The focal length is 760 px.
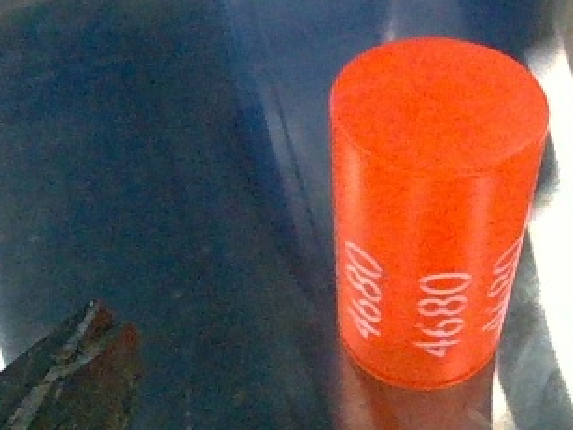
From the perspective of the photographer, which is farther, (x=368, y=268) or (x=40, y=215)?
(x=40, y=215)

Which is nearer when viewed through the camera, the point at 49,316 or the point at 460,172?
the point at 460,172

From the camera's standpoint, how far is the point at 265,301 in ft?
0.76

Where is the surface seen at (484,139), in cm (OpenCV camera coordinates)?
(4.0, -1.5, 14.8)

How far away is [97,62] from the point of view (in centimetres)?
33.5

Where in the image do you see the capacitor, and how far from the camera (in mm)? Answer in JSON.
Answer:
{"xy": [437, 208], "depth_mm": 150}

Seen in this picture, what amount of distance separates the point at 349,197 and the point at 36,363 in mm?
88

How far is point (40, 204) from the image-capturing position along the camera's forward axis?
0.27 meters

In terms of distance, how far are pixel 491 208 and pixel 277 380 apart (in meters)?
0.09

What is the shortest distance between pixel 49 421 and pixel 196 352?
13.8 cm

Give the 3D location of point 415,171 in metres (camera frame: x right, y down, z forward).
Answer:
(0.025, -0.009, 0.147)

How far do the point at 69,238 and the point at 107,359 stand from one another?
0.557 feet

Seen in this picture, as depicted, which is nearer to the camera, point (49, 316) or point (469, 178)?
point (469, 178)

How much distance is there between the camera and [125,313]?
23.2 cm

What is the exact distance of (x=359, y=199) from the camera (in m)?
0.16

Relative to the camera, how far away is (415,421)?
19.8 cm

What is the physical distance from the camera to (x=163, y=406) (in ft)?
0.68

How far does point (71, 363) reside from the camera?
8.8 centimetres
